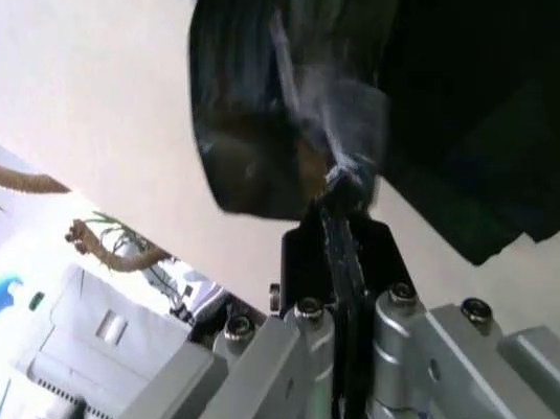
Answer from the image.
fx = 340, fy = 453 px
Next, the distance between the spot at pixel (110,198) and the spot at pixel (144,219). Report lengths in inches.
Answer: 2.6
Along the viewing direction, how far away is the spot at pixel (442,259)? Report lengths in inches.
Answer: 17.9
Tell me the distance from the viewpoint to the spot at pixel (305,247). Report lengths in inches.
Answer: 4.7
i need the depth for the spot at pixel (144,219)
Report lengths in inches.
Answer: 24.5
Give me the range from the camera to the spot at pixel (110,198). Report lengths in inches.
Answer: 24.3
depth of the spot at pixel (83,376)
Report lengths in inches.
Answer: 39.1
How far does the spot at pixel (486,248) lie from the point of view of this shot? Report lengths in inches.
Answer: 13.0
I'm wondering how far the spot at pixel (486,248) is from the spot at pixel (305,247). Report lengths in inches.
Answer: 11.4
